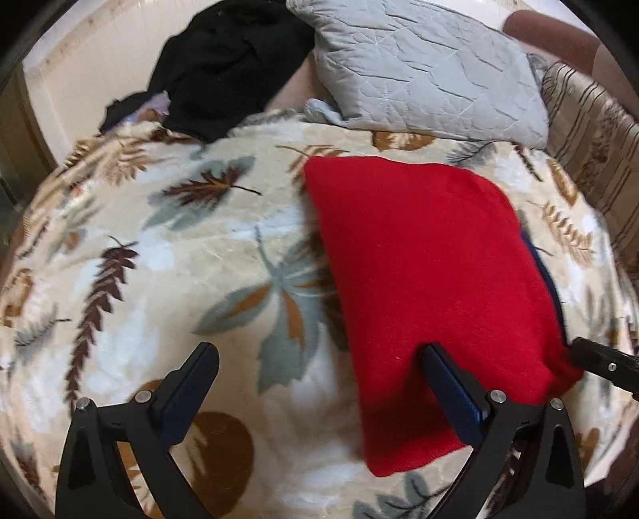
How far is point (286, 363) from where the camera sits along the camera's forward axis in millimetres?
162

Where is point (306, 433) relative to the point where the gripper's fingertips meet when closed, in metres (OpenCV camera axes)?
(-0.008, 0.068, 0.004)

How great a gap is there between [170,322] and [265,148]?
262 millimetres

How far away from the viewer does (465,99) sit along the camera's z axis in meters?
0.281

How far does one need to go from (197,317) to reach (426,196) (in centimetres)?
20.3

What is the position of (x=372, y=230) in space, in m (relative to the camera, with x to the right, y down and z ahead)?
(0.034, -0.028, 0.151)

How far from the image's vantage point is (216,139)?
33.5 cm

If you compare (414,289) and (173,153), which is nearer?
(414,289)

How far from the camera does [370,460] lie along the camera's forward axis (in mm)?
104

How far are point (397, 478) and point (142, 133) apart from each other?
23.94 inches

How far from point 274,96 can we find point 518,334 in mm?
527

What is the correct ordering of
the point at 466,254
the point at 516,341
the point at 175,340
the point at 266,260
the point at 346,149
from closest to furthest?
the point at 516,341 → the point at 466,254 → the point at 175,340 → the point at 266,260 → the point at 346,149

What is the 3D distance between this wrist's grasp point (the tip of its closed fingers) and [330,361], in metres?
0.044

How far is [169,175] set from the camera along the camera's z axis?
0.950 feet

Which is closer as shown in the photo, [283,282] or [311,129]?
[283,282]

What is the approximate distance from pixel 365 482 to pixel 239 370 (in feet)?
0.382

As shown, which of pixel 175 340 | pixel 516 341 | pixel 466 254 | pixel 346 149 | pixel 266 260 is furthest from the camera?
pixel 346 149

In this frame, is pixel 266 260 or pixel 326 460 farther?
pixel 266 260

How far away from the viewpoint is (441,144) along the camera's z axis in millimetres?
332

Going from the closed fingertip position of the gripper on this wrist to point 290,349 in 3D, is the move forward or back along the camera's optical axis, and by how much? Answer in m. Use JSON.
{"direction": "forward", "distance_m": 0.038}

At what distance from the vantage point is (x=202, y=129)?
1.088 ft

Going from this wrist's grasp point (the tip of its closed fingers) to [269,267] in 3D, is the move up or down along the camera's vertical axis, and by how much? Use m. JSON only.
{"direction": "up", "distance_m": 0.041}

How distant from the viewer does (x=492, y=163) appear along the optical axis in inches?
12.51

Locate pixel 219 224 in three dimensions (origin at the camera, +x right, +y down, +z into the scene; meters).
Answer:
(-0.100, -0.050, 0.231)

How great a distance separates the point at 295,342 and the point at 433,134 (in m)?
0.389

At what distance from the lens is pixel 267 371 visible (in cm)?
15.8

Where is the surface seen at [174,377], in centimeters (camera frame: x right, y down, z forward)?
(-5.0, 3.6, 6.9)
